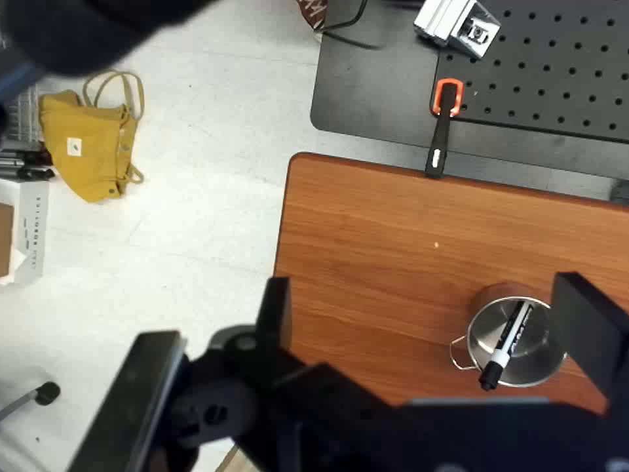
1. does the metal pot at (538, 356) exceed 0.4 m in distance from the camera
yes
2. does the reddish-brown wooden desk at (392, 282) exceed 0.3 m in distance from the camera
yes
3. does point (84, 107) exceed 0.9 m in distance from the camera
yes
4. does point (563, 389) exceed 0.3 m in distance from the camera
yes
5. does point (73, 164) exceed 0.95 m in distance from the camera
yes
